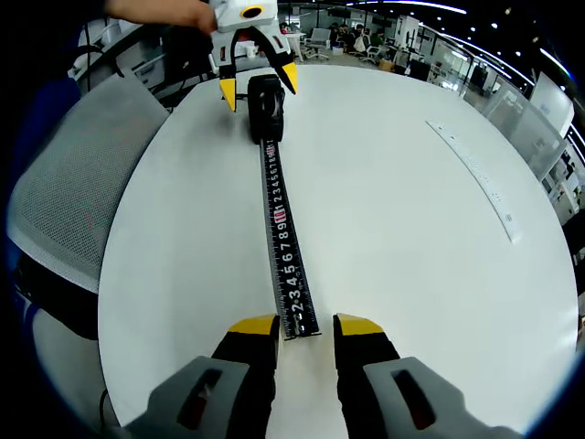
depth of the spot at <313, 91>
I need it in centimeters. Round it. 35 cm
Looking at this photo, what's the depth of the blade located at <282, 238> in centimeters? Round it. 16 cm
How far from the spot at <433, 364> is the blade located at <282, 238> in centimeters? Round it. 18 cm
